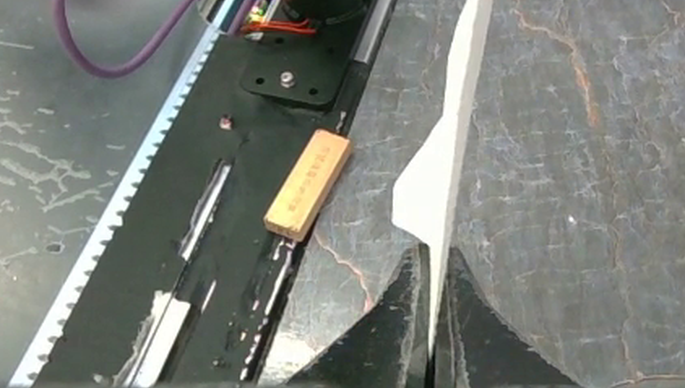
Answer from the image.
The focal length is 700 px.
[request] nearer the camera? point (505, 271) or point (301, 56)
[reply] point (505, 271)
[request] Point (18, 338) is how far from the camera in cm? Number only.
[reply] 43.7
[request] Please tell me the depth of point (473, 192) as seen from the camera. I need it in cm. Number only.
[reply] 45.8
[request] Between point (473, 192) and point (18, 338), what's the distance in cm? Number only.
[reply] 28.6
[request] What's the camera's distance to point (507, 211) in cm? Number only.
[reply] 44.8
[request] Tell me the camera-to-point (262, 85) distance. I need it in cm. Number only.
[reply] 51.1
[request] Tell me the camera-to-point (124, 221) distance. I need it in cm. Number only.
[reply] 47.0
